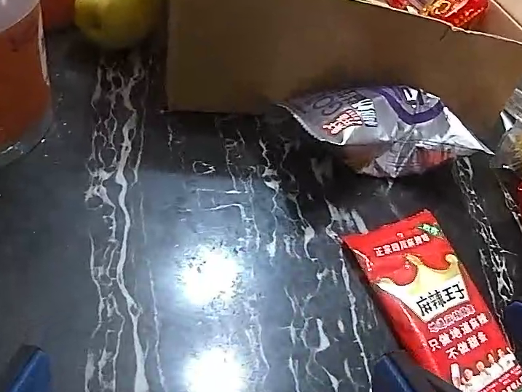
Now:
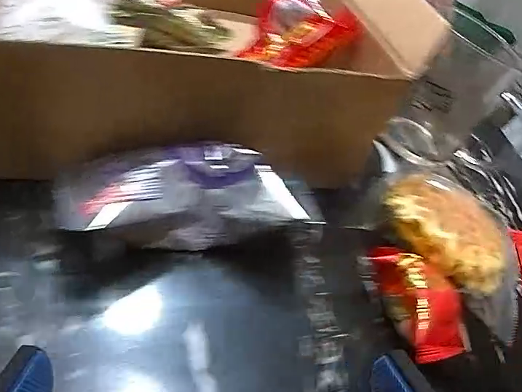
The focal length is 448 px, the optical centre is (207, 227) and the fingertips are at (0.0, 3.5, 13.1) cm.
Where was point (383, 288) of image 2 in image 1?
out of view
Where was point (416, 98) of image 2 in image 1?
out of view
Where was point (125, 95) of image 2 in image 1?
[333, 39]
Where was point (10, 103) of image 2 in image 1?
[233, 38]
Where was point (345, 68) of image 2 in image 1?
[492, 34]
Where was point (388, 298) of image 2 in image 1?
out of view
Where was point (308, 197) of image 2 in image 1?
[476, 136]
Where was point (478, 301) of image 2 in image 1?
out of view
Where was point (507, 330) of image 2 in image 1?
out of view
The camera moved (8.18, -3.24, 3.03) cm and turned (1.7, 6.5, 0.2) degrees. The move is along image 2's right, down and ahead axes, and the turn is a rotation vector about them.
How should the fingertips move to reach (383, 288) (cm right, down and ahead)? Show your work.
Same point in image 1: out of view, so can't triangulate
Depth by eye ≈ 21.8 cm
Right of the camera ≈ 9.1 cm
Down from the camera ≈ 3.1 cm
From the fingertips = (right, down, depth) − fingertips = (9.1, 3.1, 21.8) − (0.0, 3.5, 13.1) = (9.1, -0.4, 8.7) cm
Between the fingers? no
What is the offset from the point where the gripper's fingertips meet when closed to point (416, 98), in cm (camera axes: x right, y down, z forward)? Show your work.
Same point in image 1: out of view, so can't triangulate
Depth by eye ≈ 27.5 cm
Right of the camera ≈ 14.4 cm
Down from the camera ≈ -8.9 cm
From the fingertips = (right, down, depth) − fingertips = (14.4, -8.9, 27.5) − (0.0, 3.5, 13.1) = (14.4, -12.4, 14.4) cm
Between the fingers? no
